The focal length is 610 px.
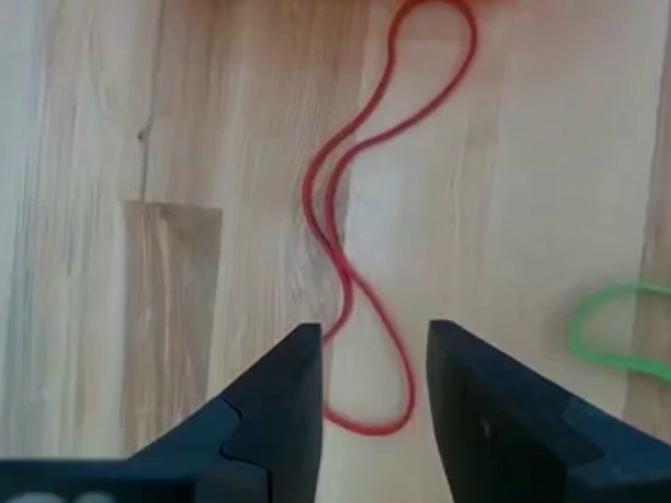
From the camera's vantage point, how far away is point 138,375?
0.710 ft

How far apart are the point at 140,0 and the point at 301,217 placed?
10.1 cm

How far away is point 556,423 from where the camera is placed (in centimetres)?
6.9

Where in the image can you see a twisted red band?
(345,263)

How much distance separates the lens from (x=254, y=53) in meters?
0.205

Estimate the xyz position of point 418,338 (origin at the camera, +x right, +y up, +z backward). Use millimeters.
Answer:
(26, -27, -190)

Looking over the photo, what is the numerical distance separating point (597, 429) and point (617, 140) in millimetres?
131

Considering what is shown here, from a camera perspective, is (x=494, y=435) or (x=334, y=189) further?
(x=334, y=189)

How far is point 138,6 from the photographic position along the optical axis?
0.713 feet

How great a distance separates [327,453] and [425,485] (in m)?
0.033

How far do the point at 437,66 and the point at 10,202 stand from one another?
0.169 meters

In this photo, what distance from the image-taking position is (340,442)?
0.197 meters

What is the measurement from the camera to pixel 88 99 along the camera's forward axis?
223mm

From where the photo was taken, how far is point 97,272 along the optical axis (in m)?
0.221

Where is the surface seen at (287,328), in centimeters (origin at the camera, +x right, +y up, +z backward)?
(-1.6, -2.6, -20.2)

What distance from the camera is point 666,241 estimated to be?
172 millimetres

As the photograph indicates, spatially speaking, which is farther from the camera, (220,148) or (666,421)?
(220,148)

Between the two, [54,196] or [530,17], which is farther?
[54,196]
